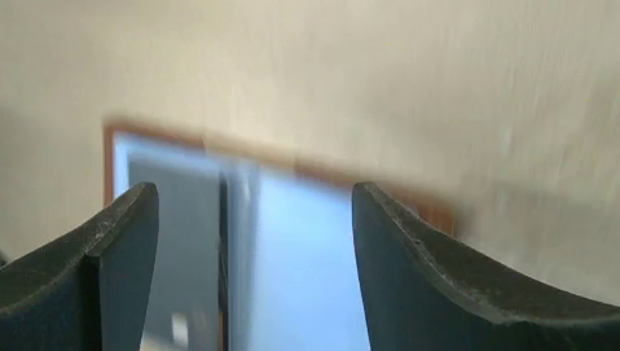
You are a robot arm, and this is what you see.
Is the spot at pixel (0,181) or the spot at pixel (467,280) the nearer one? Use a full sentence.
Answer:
Depth-wise, of the spot at pixel (0,181) and the spot at pixel (467,280), the nearer is the spot at pixel (467,280).
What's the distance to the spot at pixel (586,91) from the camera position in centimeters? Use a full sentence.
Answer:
Relative to the camera, the spot at pixel (586,91) sits at a depth of 15.6 centimeters.
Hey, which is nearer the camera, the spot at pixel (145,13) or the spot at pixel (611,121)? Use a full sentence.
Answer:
In this photo, of the spot at pixel (145,13) and the spot at pixel (611,121), the one closer to the camera is the spot at pixel (611,121).
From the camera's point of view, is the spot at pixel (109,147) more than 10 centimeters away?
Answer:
yes
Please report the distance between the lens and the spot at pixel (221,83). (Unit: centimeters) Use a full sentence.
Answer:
The distance between the lens and the spot at pixel (221,83) is 21.5 centimeters.
